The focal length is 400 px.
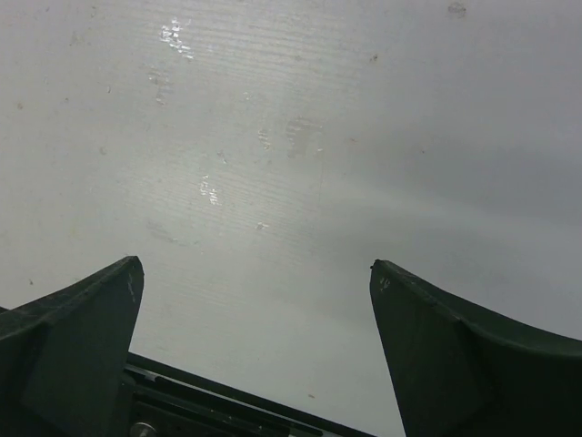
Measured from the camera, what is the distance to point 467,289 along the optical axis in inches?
11.30

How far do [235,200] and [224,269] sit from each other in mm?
57

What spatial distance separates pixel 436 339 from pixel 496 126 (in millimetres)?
205

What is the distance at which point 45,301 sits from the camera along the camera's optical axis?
94 mm

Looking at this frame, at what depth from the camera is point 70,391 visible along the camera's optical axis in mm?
90

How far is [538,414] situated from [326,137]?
22.6 centimetres

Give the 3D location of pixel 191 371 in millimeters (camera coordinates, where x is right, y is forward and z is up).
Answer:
(-88, 343, -135)

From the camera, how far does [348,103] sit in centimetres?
26.5

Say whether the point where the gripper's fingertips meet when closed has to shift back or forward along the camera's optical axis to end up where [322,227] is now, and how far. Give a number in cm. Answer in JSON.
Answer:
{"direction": "forward", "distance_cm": 14.1}

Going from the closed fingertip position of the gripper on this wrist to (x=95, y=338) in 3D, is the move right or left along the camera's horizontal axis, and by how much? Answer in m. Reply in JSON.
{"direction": "left", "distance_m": 0.039}

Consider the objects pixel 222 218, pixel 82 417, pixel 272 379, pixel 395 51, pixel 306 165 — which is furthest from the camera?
pixel 272 379

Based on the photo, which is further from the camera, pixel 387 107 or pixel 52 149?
pixel 52 149

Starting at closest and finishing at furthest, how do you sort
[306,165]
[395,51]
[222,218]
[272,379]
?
[395,51]
[306,165]
[222,218]
[272,379]

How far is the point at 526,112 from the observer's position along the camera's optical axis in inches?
9.91

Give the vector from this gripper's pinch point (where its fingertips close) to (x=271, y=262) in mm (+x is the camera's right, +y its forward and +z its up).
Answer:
(-2, 155, -16)

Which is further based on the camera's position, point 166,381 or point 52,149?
point 166,381

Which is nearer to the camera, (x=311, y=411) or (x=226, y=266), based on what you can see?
(x=226, y=266)

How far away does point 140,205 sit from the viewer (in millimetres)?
306

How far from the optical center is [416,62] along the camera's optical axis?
0.828ft

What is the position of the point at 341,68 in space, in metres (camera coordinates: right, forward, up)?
(0.033, 0.259, 0.098)

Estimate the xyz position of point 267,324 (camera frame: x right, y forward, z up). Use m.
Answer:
(-0.019, 0.318, -0.085)

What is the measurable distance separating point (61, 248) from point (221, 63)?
21.1 centimetres

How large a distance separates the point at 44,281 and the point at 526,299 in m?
0.391

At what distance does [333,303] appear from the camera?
0.305m

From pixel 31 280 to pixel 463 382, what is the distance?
1.236 ft

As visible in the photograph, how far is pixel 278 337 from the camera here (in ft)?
1.051

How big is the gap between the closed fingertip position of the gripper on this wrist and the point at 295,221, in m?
0.145
